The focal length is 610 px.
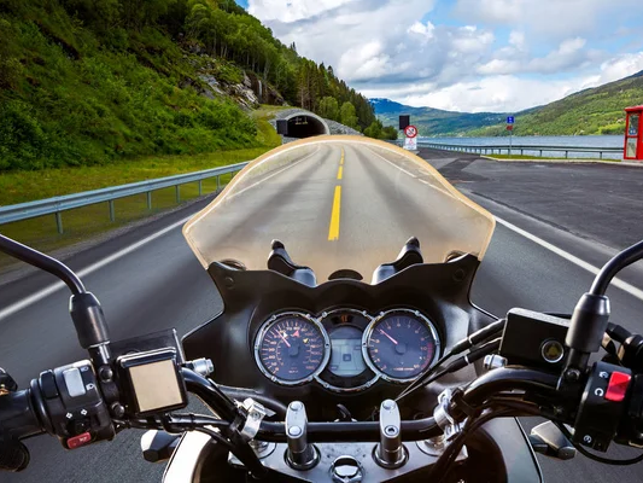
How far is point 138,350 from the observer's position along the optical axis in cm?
168

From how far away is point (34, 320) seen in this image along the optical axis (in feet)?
21.6

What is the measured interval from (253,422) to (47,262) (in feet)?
2.31

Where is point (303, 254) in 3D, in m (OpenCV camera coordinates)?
(-0.11, 0.08, 3.74)

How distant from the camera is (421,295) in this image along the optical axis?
9.06ft

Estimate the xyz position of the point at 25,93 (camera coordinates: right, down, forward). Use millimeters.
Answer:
(-15151, -7578, 31420)

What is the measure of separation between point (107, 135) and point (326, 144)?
112ft

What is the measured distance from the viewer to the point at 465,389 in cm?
169

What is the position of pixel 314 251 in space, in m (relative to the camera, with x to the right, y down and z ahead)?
(-0.05, 0.06, 3.83)

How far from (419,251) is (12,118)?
92.3 feet

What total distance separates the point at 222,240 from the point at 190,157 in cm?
3873

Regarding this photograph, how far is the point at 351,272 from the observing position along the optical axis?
3.45 meters

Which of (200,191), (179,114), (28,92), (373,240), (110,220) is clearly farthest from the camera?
(179,114)

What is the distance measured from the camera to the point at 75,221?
14510 mm

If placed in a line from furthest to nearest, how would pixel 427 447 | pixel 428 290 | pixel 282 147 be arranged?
pixel 282 147, pixel 428 290, pixel 427 447

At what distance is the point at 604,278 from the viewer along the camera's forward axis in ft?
4.57

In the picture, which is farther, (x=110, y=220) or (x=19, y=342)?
(x=110, y=220)

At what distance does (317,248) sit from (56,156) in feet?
88.1

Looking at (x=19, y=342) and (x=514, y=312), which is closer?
(x=514, y=312)

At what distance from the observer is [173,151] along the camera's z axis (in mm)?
41768

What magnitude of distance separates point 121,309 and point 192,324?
1190 millimetres

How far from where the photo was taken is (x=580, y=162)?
113 feet

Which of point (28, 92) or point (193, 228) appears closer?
point (193, 228)
